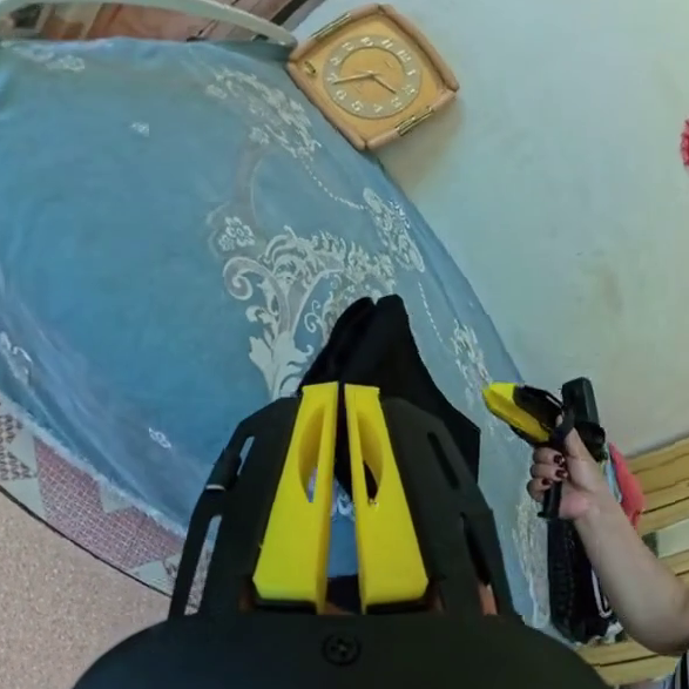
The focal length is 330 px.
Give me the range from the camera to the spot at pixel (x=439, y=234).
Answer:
1257mm
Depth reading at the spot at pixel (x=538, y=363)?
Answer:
1465mm
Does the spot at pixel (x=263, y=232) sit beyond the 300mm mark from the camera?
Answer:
yes
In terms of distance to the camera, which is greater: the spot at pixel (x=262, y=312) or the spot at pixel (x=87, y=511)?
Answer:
the spot at pixel (x=87, y=511)
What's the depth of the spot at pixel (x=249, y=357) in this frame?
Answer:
339mm
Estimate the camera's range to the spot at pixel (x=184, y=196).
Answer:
361mm
